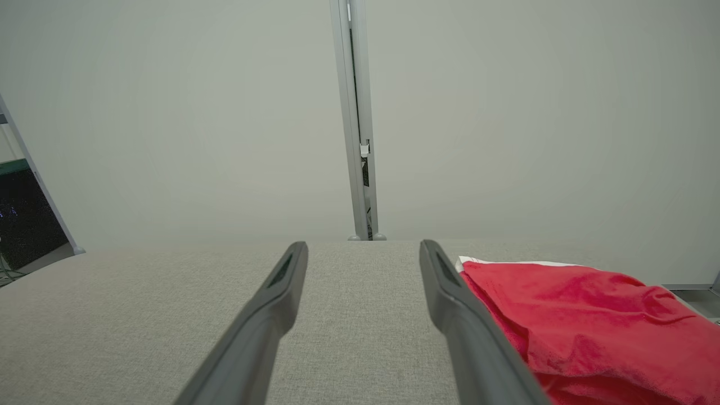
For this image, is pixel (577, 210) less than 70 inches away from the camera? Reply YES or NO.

YES

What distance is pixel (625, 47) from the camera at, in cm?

roughly 54.8 centimetres

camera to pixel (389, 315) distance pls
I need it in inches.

roughly 11.6 inches

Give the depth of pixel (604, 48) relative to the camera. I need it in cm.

roughly 55.5 centimetres

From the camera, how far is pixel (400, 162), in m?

roughly 0.701 metres

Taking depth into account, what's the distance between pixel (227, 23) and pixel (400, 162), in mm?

roughly 516 millimetres

